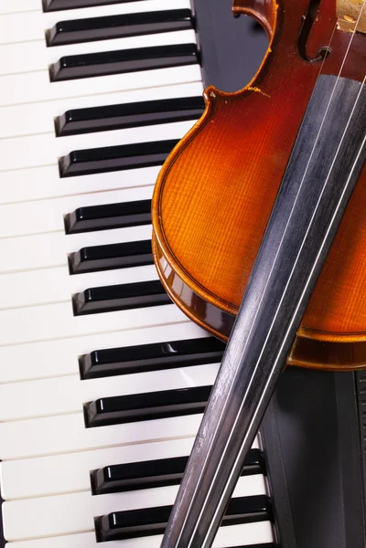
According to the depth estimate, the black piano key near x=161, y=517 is 68.6 cm from the camera.
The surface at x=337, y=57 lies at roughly 73.3 cm from the camera.
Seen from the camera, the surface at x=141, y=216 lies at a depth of 74.5 cm.
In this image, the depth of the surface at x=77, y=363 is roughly 71.4 cm.
